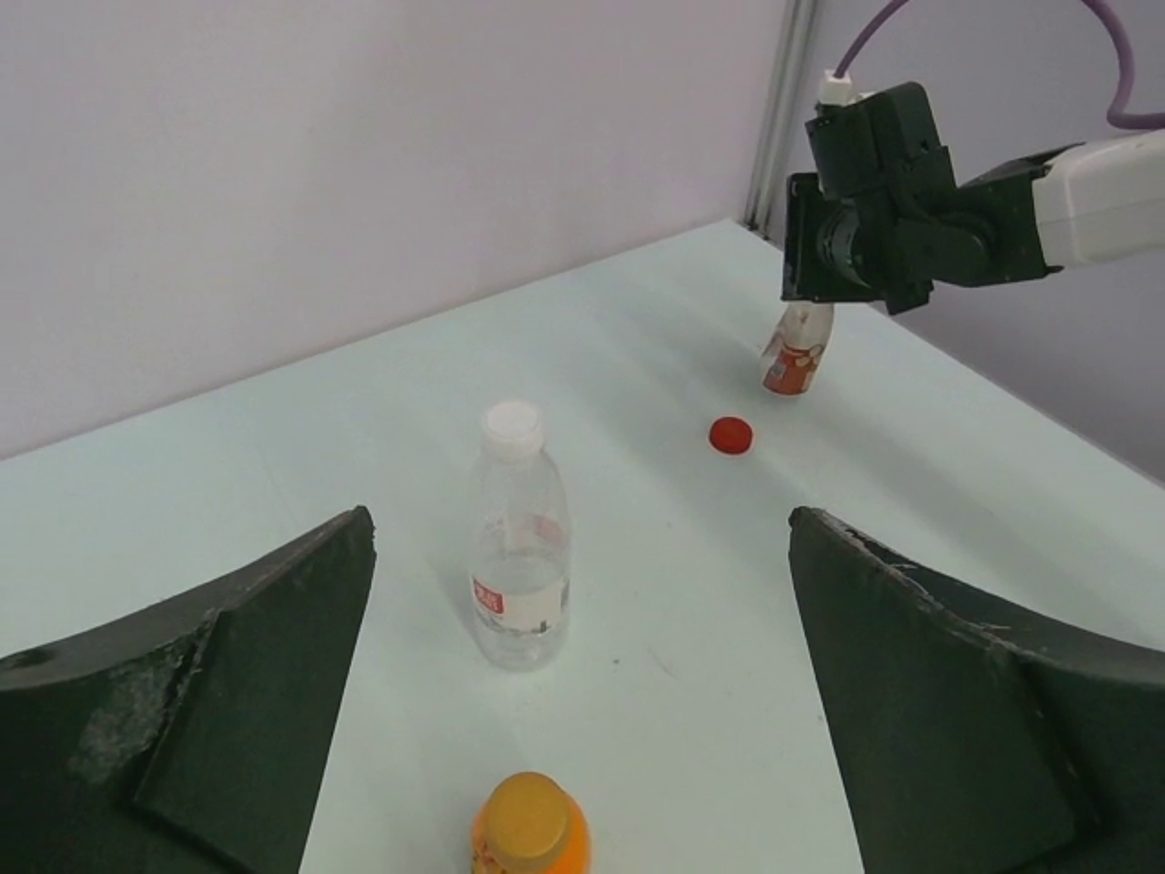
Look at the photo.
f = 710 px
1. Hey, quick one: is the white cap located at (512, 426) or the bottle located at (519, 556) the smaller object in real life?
The white cap
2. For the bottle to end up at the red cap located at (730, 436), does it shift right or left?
Right
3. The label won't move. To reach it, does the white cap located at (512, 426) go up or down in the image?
Down
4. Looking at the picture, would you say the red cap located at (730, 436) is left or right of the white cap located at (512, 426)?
Right
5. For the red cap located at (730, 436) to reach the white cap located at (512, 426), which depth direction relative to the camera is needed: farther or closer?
Closer
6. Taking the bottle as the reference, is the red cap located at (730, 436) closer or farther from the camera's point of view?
Farther
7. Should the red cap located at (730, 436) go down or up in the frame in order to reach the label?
Down
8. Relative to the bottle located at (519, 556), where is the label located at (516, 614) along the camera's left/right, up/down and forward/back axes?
Left 0.6 cm, then down 4.3 cm, then forward 3.6 cm
